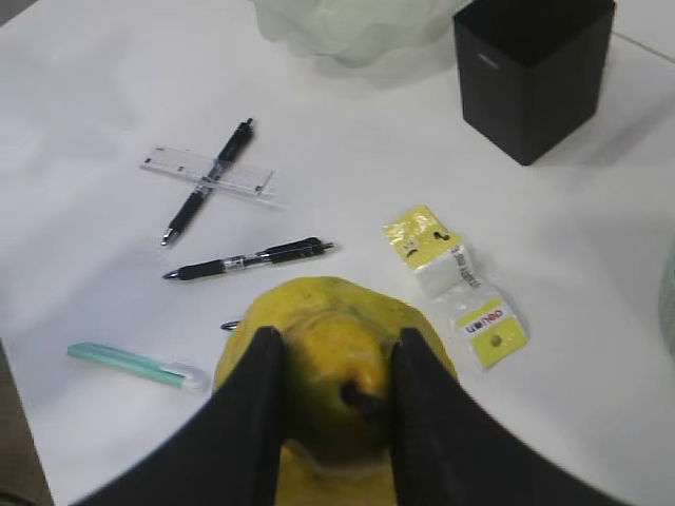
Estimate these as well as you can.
Q1. Report the depth difference of pixel x=341, y=445 with respect to pixel x=204, y=465. Round it.
A1. Approx. 4 cm.

Q2. Distance of pixel x=397, y=478 from the lens? Round it.
A2. Approx. 10 cm.

Q3. So how far is pixel x=137, y=409 from pixel x=204, y=465? Round it.
A3. Approx. 36 cm.

Q4. What is the distance between the camera and pixel x=137, y=409? Round it.
A4. Approx. 39 cm.

Q5. Which is nearer in depth, pixel x=323, y=152 or pixel x=228, y=446?
A5. Pixel x=228, y=446.

Q6. Estimate depth: pixel x=454, y=238. Round it.
A6. Approx. 36 cm.

